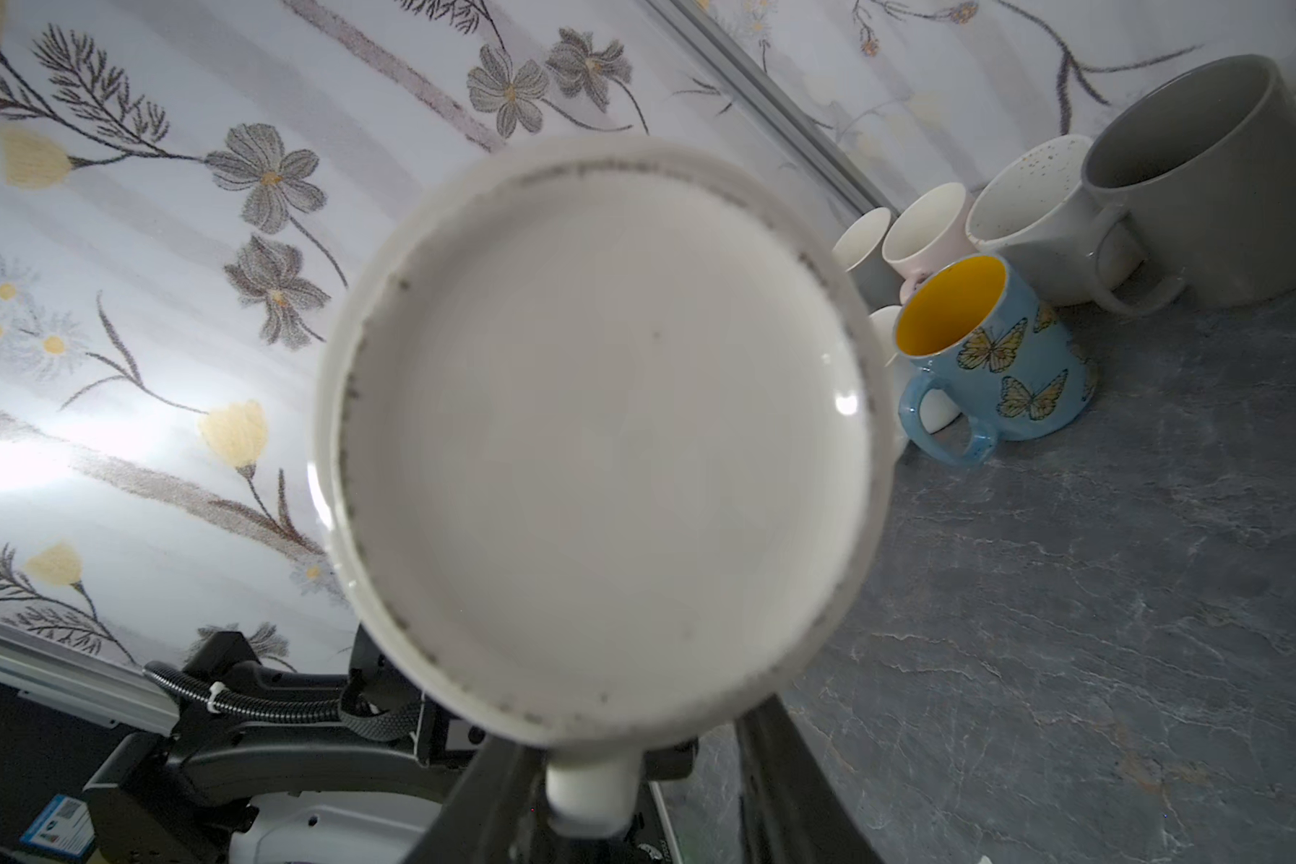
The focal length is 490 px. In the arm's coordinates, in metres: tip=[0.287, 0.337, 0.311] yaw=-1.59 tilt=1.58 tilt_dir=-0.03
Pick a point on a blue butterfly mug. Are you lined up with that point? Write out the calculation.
Blue butterfly mug: at (987, 356)
Going straight down, the gripper lands: below the picture
Error right in the picture ≈ 0.120 m
Error up in the picture ≈ 0.247 m
Picture right, in the arm's axes = (cos(yaw), sin(yaw)) = (cos(-1.59), sin(-1.59)) = (-0.019, -1.000)
Picture up, in the arm's axes = (-sin(yaw), cos(yaw)) = (1.000, -0.019)
Move = error right × picture right + error up × picture up = 0.120 × (-0.019, -1.000) + 0.247 × (1.000, -0.019) = (0.245, -0.125) m
Target = tip + move = (0.287, 0.337) + (0.245, -0.125) = (0.532, 0.212) m
Length of the move = √(0.245² + (-0.125)²) = 0.275 m
Lined up (within 0.02 m)? 0.275 ≥ 0.02, so no
